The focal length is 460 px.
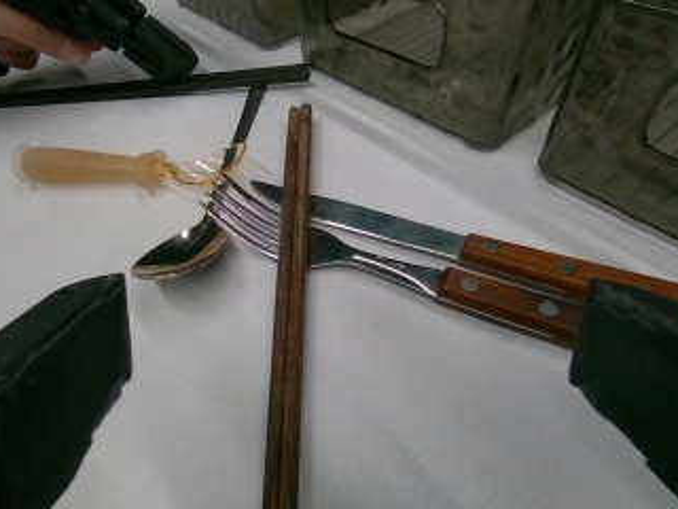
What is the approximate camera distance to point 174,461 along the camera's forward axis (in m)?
0.141

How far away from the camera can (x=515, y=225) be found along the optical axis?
199 millimetres

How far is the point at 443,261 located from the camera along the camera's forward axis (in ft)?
0.609

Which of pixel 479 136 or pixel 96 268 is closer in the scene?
pixel 96 268

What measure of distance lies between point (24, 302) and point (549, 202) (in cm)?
23.1

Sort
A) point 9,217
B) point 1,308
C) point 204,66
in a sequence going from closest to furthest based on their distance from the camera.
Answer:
point 1,308 < point 9,217 < point 204,66

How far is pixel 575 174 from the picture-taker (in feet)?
0.670

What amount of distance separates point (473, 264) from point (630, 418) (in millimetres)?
105

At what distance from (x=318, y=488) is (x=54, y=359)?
98 millimetres

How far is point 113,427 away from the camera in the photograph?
148 millimetres

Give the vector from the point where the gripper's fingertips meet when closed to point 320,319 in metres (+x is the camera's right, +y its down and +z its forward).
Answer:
(-0.007, 0.016, 0.061)

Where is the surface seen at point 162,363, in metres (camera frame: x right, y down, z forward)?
(-0.065, 0.040, 0.164)

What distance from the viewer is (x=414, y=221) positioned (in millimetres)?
198

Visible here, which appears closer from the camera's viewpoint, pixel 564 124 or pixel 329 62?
pixel 564 124

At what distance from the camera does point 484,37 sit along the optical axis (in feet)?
0.652

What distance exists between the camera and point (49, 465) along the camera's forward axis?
6.0 cm

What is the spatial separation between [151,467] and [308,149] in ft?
0.511

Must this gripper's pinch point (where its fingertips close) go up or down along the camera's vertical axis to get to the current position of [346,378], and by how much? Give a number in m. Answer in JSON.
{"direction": "down", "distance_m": 0.034}

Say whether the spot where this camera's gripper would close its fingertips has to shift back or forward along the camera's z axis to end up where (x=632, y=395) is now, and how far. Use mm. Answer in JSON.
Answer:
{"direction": "back", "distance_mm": 35}

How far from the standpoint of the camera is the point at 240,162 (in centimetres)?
24.0

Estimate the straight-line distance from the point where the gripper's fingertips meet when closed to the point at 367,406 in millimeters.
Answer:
57

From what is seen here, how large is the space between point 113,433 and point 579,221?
19.6cm

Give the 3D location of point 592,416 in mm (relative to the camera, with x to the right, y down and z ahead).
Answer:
(77, 50, 146)

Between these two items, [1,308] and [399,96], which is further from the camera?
[399,96]

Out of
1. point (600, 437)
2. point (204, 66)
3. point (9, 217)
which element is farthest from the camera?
point (204, 66)

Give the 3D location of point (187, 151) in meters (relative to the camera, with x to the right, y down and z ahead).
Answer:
(-0.084, -0.057, 0.250)

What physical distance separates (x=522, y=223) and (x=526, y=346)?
0.197ft
